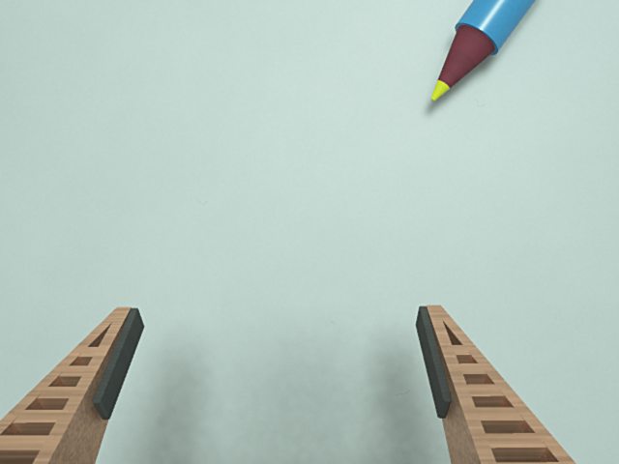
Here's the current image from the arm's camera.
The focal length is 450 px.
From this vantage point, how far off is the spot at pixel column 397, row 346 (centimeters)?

About 19.0 cm.

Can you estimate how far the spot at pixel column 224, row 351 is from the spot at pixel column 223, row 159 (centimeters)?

About 8.6 cm.

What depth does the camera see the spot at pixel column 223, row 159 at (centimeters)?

About 19.5 cm.

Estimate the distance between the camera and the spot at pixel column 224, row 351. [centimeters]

About 20.2 cm.

